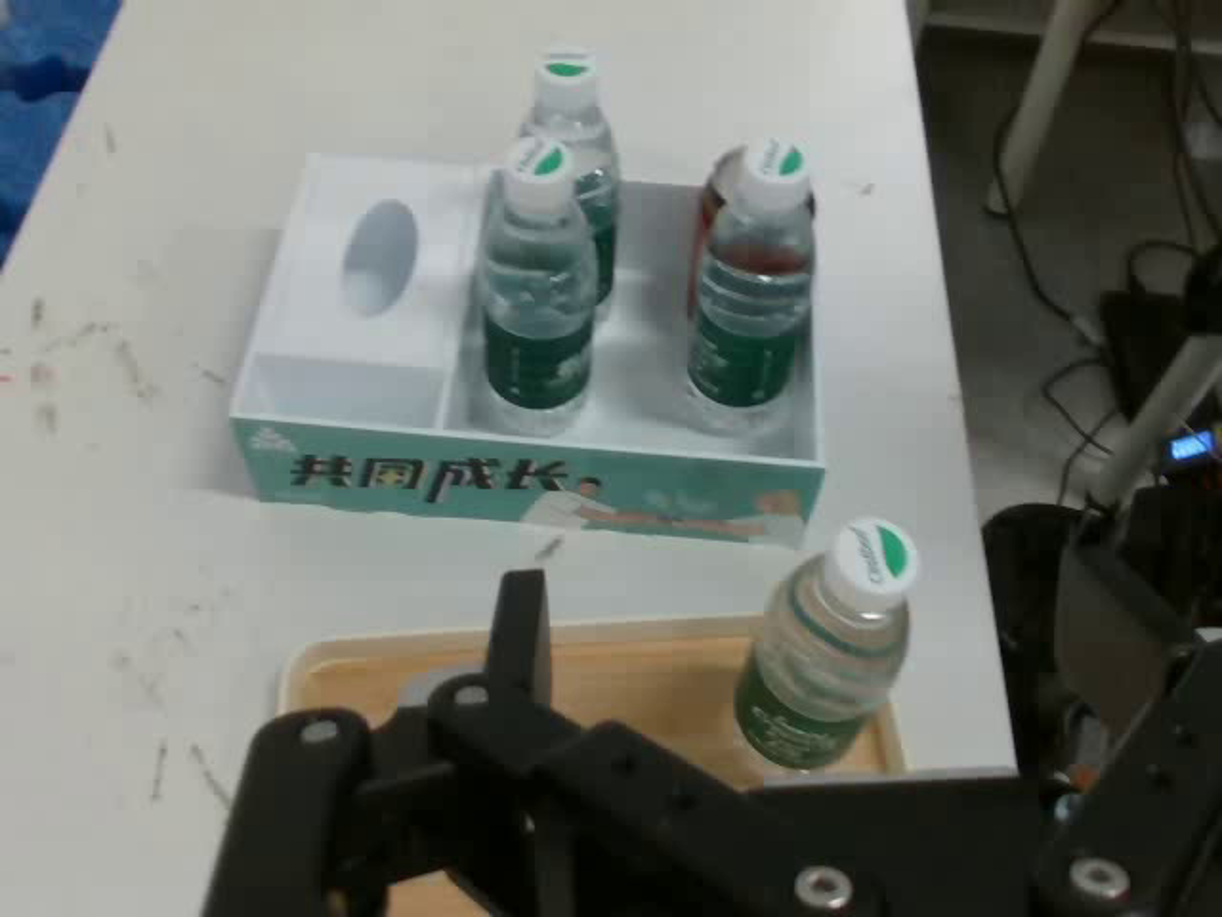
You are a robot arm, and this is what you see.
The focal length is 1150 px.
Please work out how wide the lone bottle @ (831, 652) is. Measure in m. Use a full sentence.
The physical width of the lone bottle @ (831, 652) comes out to 0.057 metres.
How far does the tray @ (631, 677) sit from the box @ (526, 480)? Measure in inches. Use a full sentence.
Measured in 3D, the distance from the box @ (526, 480) to the tray @ (631, 677) is 4.5 inches.
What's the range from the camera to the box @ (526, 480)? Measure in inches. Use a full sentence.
Looking through the camera, the box @ (526, 480) is about 23.6 inches away.
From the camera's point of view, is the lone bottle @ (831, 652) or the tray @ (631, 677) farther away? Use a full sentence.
Checking the tray @ (631, 677) against the lone bottle @ (831, 652), the farther from the camera turns out to be the tray.
